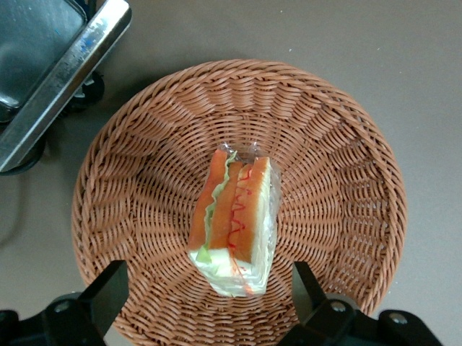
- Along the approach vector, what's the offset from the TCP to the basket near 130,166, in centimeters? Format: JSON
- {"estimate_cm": 10.8}
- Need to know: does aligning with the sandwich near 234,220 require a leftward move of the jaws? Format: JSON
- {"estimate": false}
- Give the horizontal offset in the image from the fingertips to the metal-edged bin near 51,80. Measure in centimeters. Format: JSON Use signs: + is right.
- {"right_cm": -11.4}
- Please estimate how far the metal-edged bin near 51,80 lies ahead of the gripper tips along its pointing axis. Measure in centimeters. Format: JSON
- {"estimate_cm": 5.1}
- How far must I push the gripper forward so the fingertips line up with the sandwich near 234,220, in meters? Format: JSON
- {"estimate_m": 0.024}
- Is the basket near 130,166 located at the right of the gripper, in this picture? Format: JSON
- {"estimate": false}
